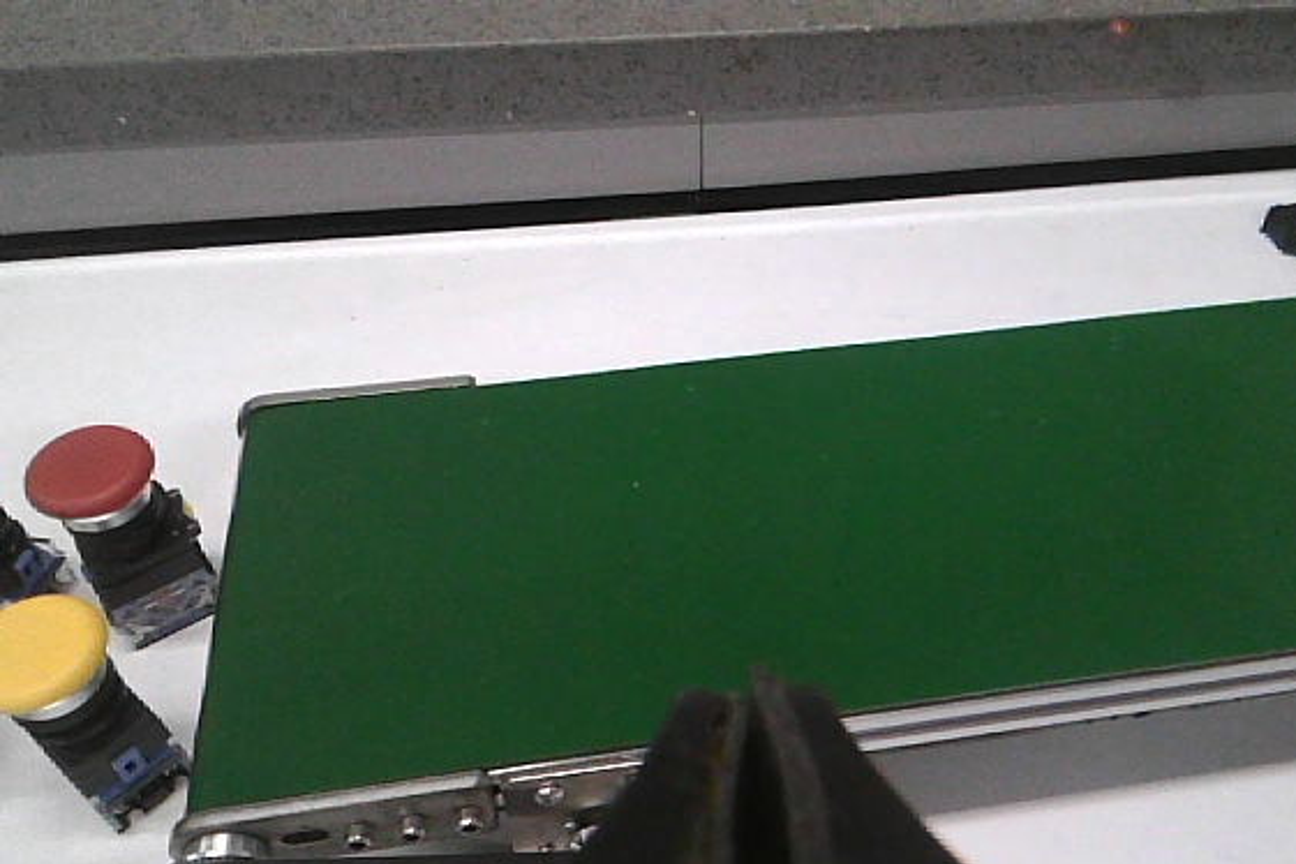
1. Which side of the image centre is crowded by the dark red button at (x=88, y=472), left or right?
Left.
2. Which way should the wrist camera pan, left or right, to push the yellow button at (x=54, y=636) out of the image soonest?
Right.
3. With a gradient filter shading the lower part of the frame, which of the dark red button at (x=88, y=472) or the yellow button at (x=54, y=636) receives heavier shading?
The yellow button.
